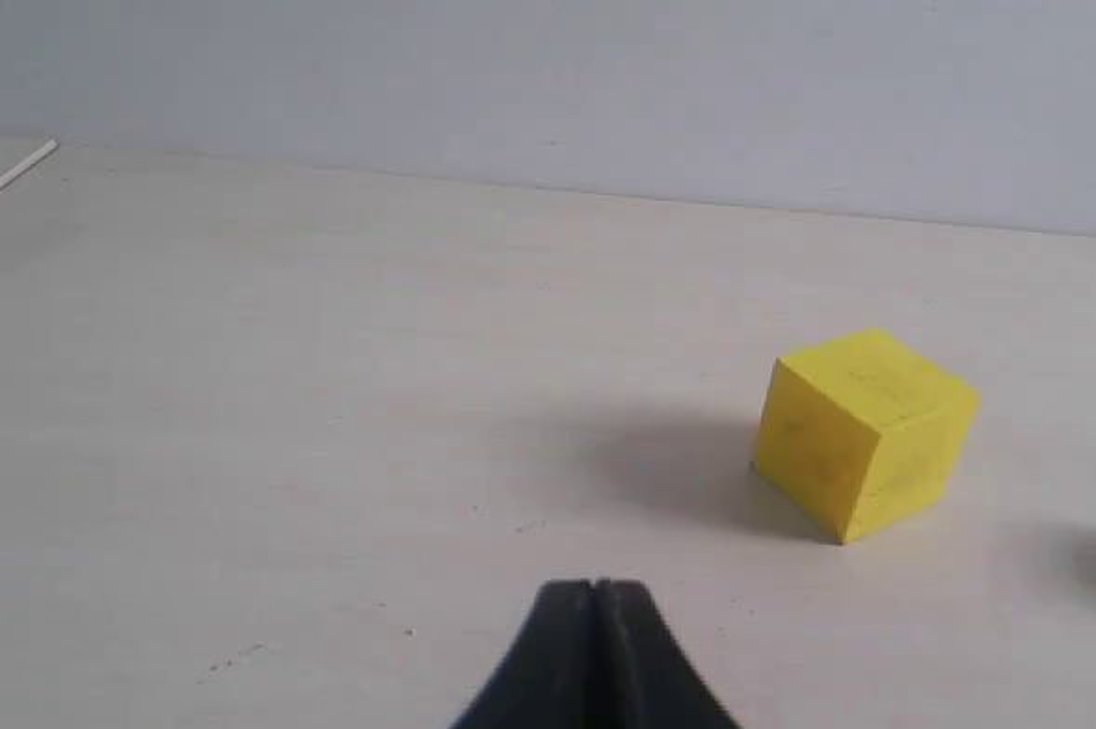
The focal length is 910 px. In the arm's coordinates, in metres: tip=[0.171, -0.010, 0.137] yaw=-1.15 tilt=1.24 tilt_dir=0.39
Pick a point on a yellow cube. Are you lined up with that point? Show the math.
Yellow cube: pixel (866, 423)
Going straight down, the gripper lands: below the picture
Offset right in the picture ≈ 0.114 m
Offset up in the picture ≈ 0.196 m
Picture right, in the arm's axes = (cos(yaw), sin(yaw)) = (cos(-1.15), sin(-1.15)) = (0.408, -0.913)
Picture up, in the arm's axes = (-sin(yaw), cos(yaw)) = (0.913, 0.408)
Move = offset right * picture right + offset up * picture up = 0.114 * (0.408, -0.913) + 0.196 * (0.913, 0.408) = (0.225, -0.024) m
New position = tip + move = (0.171, -0.010) + (0.225, -0.024) = (0.396, -0.034) m
Distance to move = sqrt(0.225^2 + (-0.024)^2) = 0.226 m
Lined up (within 0.02 m)? 0.226 >= 0.02, so no
